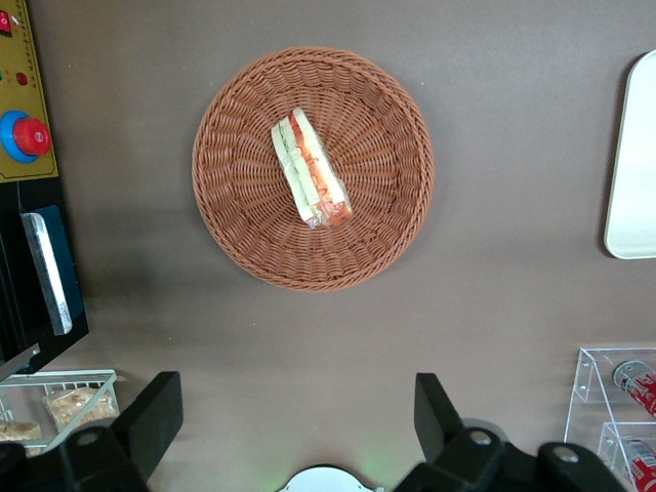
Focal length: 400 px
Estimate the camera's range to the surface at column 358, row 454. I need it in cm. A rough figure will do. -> The surface at column 358, row 454 sits about 67 centimetres away.
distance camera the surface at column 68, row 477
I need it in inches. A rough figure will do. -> Estimated at 4 inches.
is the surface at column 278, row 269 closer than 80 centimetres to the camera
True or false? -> True.
